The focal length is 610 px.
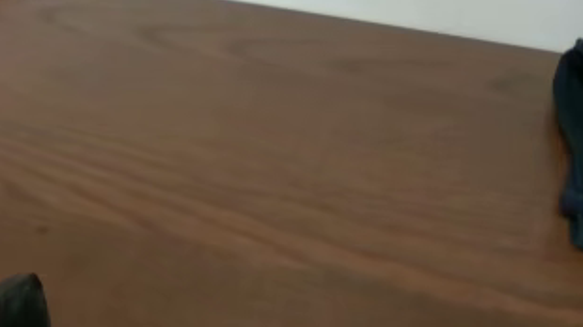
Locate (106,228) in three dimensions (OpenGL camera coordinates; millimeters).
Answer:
(-105, -36, -365)

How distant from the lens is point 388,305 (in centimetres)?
32.2

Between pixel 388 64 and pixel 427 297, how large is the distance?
26.8 centimetres

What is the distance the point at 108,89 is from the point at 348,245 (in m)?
0.248

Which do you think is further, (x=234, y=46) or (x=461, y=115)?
(x=234, y=46)

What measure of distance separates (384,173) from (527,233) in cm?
9.9

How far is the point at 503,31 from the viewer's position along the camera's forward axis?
57.6cm

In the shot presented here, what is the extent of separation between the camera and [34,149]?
1.395 feet

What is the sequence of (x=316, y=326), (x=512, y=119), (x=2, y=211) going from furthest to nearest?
(x=512, y=119) → (x=2, y=211) → (x=316, y=326)

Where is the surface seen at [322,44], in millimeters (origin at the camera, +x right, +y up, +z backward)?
(30, 114, -573)

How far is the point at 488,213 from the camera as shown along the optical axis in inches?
14.95

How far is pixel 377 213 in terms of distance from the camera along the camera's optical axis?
379 mm

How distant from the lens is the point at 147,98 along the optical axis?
48.4 cm

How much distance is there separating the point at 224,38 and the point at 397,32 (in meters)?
0.172

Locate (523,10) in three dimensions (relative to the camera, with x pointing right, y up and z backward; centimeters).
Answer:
(22.3, 14.6, -55.8)

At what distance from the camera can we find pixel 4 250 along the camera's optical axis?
35.0 cm

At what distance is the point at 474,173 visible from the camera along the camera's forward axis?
41.2 centimetres

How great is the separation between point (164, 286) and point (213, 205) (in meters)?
0.068

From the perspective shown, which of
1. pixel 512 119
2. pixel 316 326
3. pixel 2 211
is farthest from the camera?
pixel 512 119

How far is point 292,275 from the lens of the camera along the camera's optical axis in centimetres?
33.8

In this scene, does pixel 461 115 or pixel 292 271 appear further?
pixel 461 115

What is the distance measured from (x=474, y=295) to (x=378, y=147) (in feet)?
0.462
